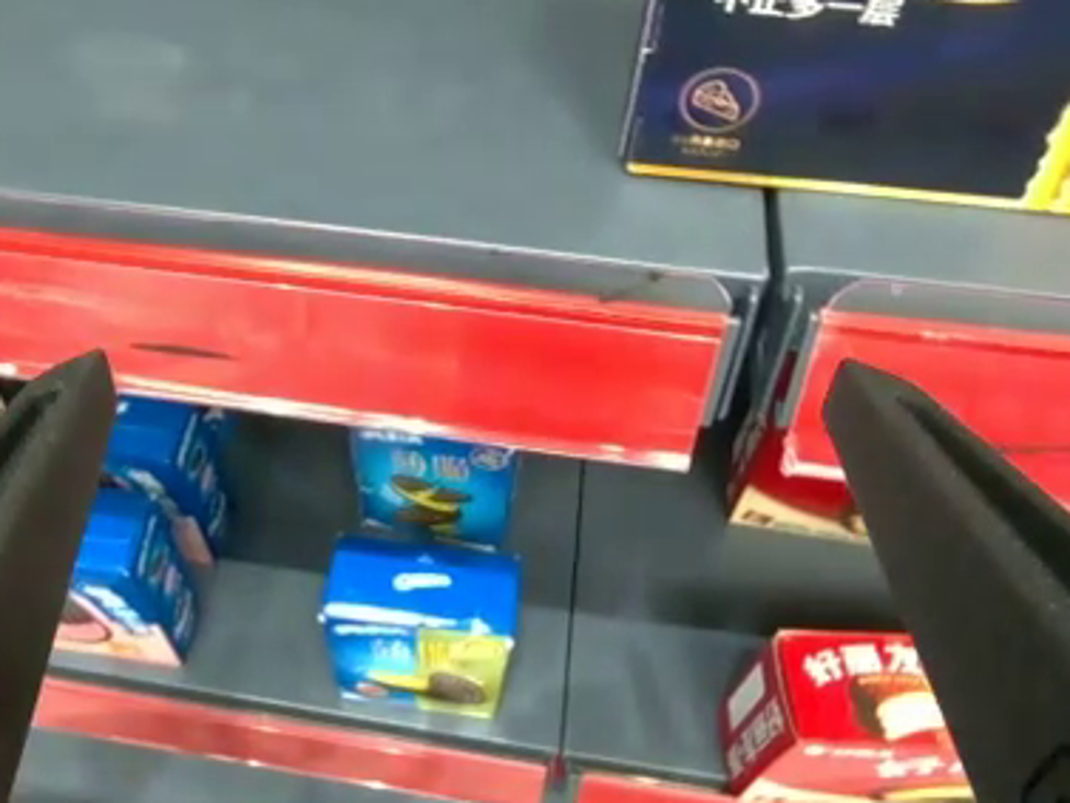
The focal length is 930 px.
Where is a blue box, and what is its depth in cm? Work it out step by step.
Pixel: (424, 600)
Endpoints: (321, 609), (512, 639)
Apparent size = √((512 − 321)² + (639 − 609)²) = 193 px
Physical size ≈ 9.8 cm
Distance from the camera = focal length × physical size / apparent size = 930 × 9.8 / 193 = 47.2 cm
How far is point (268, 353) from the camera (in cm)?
22.8
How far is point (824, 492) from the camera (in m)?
0.58
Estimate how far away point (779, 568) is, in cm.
60.4
